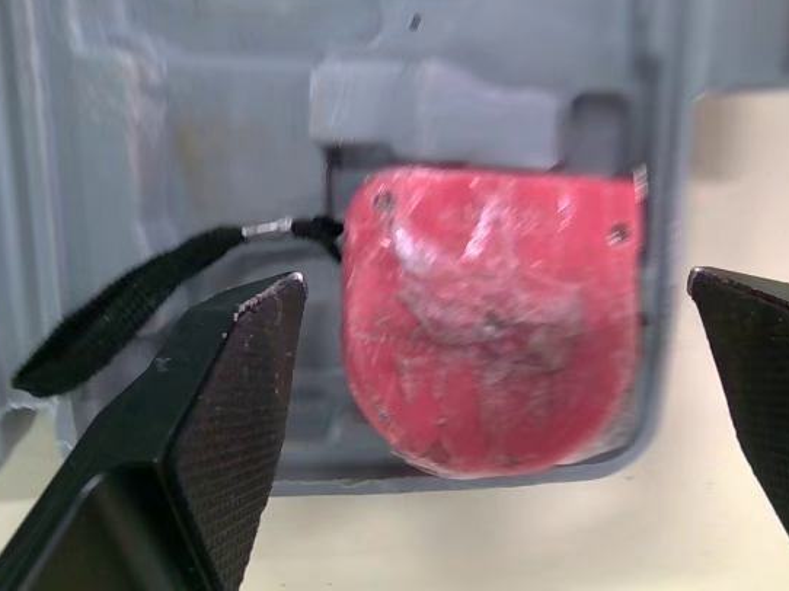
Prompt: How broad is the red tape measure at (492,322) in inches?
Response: 2.3

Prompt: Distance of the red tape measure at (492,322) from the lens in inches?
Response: 4.3

